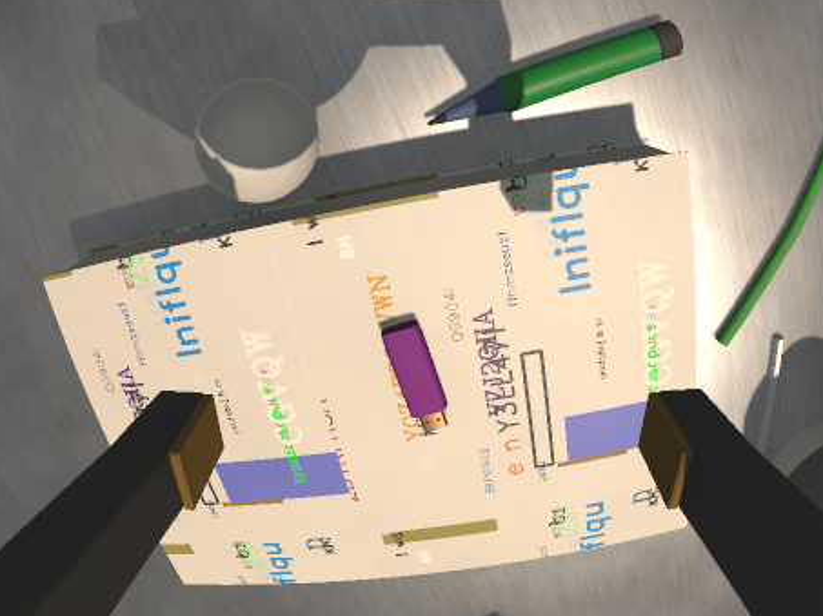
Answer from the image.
fingertips to the book at (320, 391): 9.4 centimetres
gripper tip distance to the marker at (569, 71): 12.5 centimetres
left or right from the gripper to the ball at (257, 140): left
